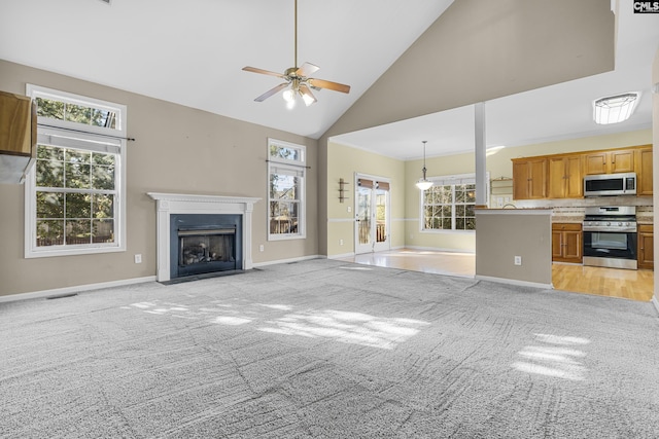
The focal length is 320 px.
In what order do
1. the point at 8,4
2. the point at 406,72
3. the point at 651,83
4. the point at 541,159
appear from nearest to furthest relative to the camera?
the point at 8,4, the point at 651,83, the point at 406,72, the point at 541,159

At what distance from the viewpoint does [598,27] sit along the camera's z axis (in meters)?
3.94

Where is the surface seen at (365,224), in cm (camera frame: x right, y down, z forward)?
(95, 14, 848)

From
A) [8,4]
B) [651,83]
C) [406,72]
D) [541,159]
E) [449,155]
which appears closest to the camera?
[8,4]

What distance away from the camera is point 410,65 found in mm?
5770

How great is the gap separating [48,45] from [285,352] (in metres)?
4.44

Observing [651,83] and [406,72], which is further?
[406,72]

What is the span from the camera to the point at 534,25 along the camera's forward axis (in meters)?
4.39

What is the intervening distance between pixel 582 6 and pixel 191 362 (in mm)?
5856

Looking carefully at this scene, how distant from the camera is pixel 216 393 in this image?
179 cm

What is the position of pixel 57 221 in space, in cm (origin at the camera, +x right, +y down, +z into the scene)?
(-353, 3, 411)

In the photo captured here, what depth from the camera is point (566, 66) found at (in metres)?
4.18

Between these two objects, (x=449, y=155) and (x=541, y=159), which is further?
(x=449, y=155)

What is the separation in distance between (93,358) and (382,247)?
7423 millimetres

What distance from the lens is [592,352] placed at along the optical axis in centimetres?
235

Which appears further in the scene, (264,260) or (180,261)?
(264,260)

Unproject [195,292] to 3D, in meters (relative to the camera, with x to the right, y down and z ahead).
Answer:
(-1.77, 0.96, 4.18)

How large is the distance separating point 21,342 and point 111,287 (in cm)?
199

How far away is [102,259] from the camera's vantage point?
441 cm

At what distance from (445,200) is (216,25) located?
709 centimetres

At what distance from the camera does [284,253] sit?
673cm

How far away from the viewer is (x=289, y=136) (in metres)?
6.83

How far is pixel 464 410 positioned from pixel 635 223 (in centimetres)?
659
